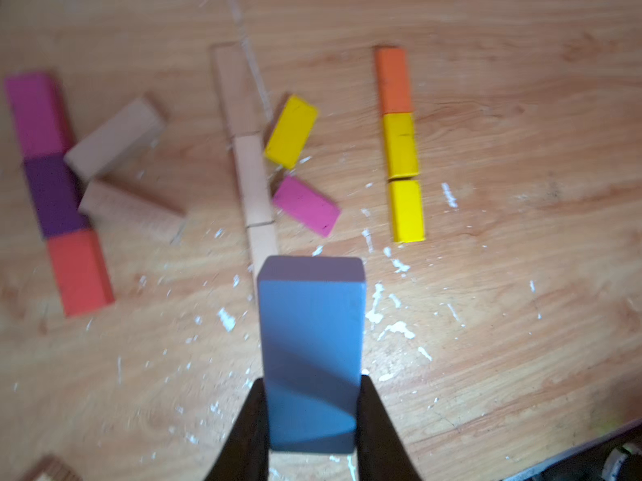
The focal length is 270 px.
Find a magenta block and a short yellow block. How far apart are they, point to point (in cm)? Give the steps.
Magenta block: at (300, 202), depth ≈ 25.0 cm
Short yellow block: at (398, 122), depth ≈ 27.2 cm
Gap across the image ≈ 12.2 cm
Depth gap = 27.2 - 25.0 = 2.2 cm
Total distance = √(gap across the image² + depth gap²) = √(12.2² + 2.2²) = 12.4 cm
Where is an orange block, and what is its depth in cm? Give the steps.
Pixel: (75, 249)
Edge pixels: (70, 233), (91, 312)
Size in pixels = √((91 - 70)² + (312 - 233)²) = 82 px
Physical size ≈ 6.1 cm
Depth = focal length · physical size / size in pixels = 270 · 6.1 / 82 = 20.1 cm
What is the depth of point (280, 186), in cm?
24.7
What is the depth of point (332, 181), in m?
0.270
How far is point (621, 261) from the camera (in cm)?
33.8
